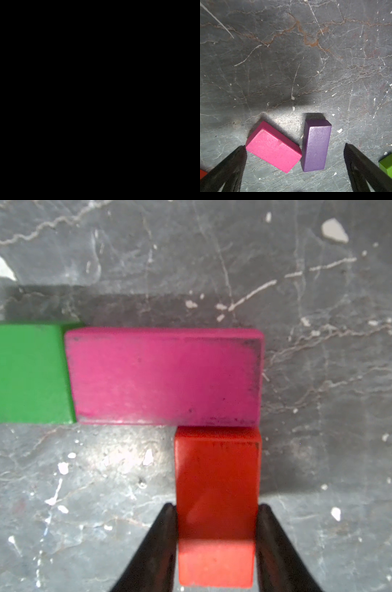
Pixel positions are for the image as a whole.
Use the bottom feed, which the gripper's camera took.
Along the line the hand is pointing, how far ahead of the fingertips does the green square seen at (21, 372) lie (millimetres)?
5 mm
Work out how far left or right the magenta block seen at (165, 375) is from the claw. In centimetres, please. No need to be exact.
left: 2 cm
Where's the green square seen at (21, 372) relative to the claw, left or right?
left
